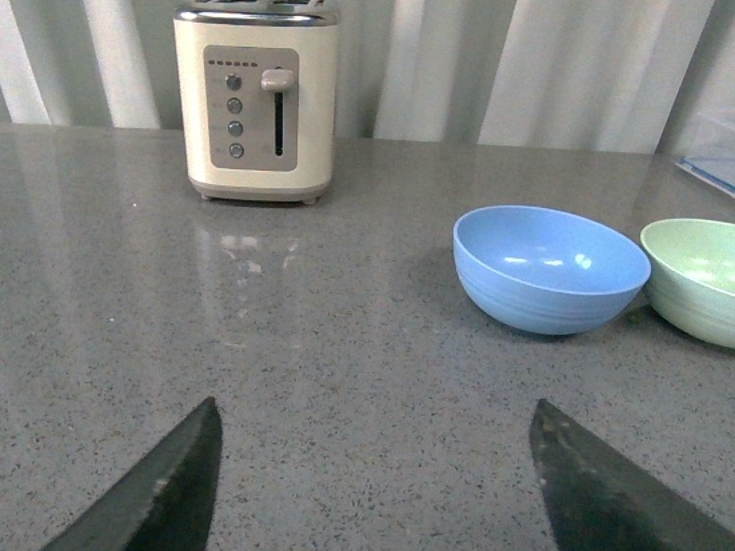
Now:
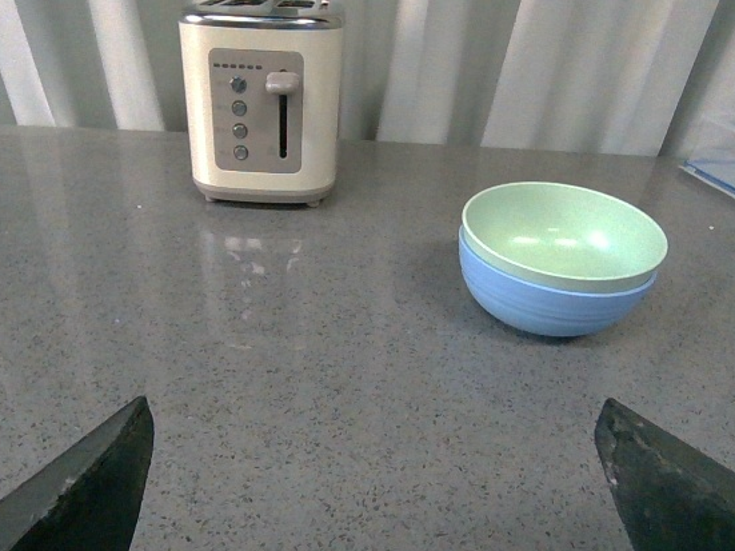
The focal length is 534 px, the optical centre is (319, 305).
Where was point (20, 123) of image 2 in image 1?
[15, 121]
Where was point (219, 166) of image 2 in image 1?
[214, 164]
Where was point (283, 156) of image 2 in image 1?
[279, 154]
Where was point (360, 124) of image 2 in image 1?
[357, 122]
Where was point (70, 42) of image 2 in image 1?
[64, 39]
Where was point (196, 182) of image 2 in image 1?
[192, 180]
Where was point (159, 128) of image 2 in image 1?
[154, 126]
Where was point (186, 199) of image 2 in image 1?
[181, 197]
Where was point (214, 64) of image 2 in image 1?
[209, 61]
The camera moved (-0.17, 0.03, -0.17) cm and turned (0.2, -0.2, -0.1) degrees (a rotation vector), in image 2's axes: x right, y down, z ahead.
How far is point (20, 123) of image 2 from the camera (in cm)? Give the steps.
Same point in image 1: (15, 121)
Lens distortion: small
With the camera's turn undone = (15, 121) rotated by (-0.2, 0.2, 0.1) degrees = (18, 123)
Disparity in x = 18 - 20 = -2 px, too small to triangulate
Depth by eye ~ 81.5 cm
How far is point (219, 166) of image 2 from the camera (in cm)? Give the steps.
Same point in image 1: (214, 164)
Lens distortion: small
With the camera's turn undone = (214, 164) rotated by (-0.2, 0.2, 0.1) degrees = (216, 166)
Disparity in x = 216 - 219 = -3 px, too small to triangulate
Depth by eye ~ 52.3 cm
